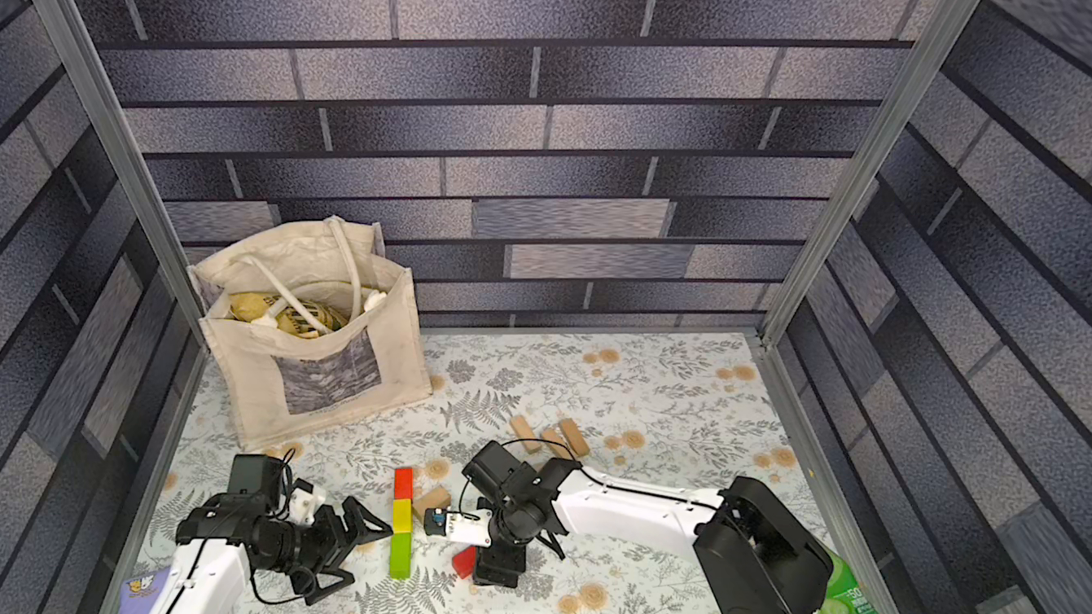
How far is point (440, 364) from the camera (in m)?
1.184
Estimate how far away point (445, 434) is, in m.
1.073
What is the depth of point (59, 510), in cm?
81.9
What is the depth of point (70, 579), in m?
0.844
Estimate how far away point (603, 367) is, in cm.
118.1
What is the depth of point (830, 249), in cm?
108.3
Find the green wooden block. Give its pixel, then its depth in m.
(401, 546), 0.922 m
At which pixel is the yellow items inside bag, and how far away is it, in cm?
(243, 307), 92.4 cm
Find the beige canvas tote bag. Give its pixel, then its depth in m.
(306, 324), 0.915 m
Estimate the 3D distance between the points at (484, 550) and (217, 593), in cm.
37.5
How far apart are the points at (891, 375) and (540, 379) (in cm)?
57.0
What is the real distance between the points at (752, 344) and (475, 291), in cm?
59.7
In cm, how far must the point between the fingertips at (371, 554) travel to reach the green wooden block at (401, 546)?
11.9
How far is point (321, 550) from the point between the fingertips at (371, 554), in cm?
10.3
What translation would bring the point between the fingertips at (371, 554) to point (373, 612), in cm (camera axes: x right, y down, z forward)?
-0.7, 10.4, 6.5
